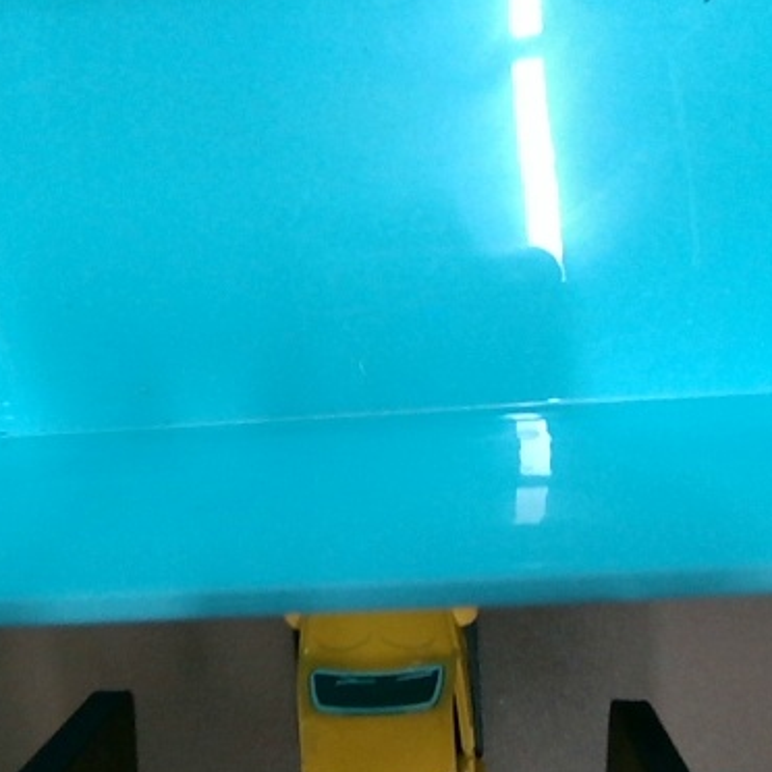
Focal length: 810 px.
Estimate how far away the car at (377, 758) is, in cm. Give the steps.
Physical span ≈ 4.3 cm
Opposite edges: (302, 763), (480, 752)
Span in pixels = √((480 - 302)² + (763 - 752)²) = 178 px
Distance from the camera = focal length × physical span / span in pixels = 810 × 4.3 / 178 = 19.6 cm
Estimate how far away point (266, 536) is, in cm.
12.8
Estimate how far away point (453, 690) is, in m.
0.18
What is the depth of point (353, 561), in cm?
11.6
